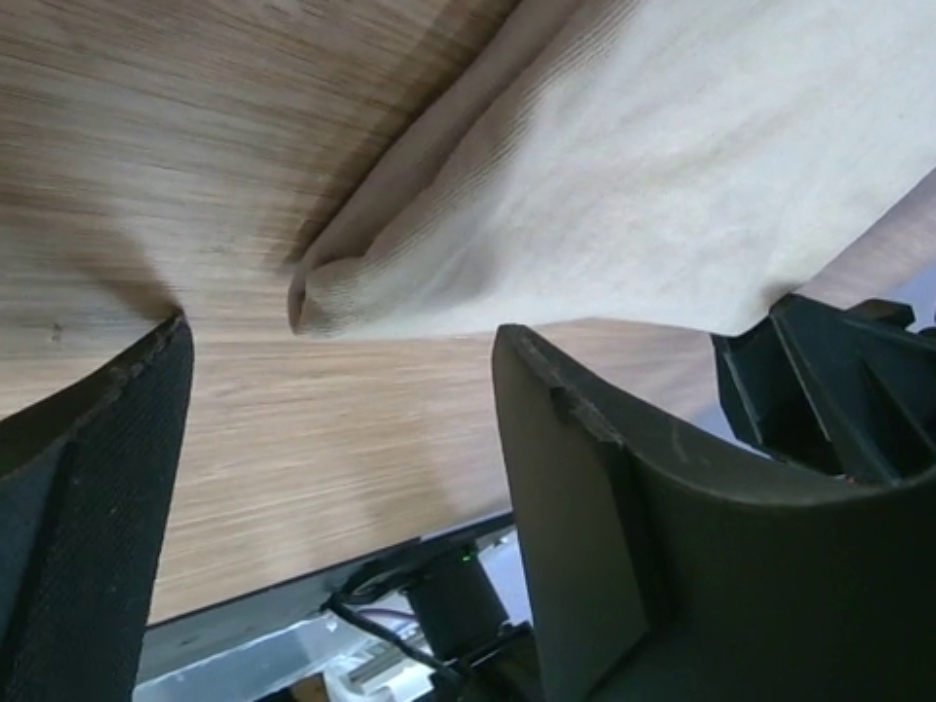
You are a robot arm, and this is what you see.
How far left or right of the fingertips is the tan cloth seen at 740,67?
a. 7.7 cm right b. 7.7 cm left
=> a
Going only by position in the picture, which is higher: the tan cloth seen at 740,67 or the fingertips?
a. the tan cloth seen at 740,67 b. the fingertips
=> a
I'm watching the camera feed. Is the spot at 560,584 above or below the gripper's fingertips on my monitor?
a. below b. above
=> a
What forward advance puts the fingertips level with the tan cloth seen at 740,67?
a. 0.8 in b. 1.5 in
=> b
